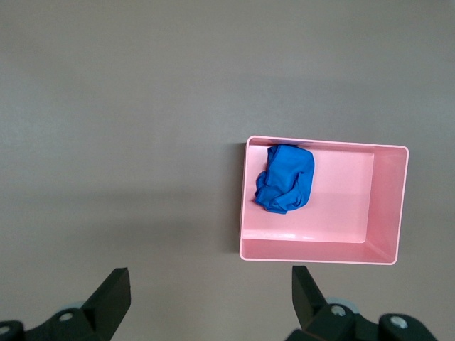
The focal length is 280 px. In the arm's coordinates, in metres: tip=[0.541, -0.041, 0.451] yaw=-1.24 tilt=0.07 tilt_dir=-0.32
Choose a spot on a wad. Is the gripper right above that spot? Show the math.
Wad: at (286, 177)
Going straight down, the gripper lands at: (214, 185)
Offset right in the image ≈ 0.152 m
Offset up in the image ≈ 0.019 m
Image right, in the arm's axes = (cos(yaw), sin(yaw)) = (cos(-1.24), sin(-1.24)) = (0.325, -0.946)
Image up, in the arm's axes = (-sin(yaw), cos(yaw)) = (0.946, 0.325)
Move = offset right · image right + offset up · image up = 0.152 · (0.325, -0.946) + 0.019 · (0.946, 0.325) = (0.067, -0.138) m
New position = tip + move = (0.541, -0.041) + (0.067, -0.138) = (0.608, -0.179) m
Distance to move = √(0.067² + (-0.138)²) = 0.153 m
Lined up (within 0.02 m)? 0.153 ≥ 0.02, so no
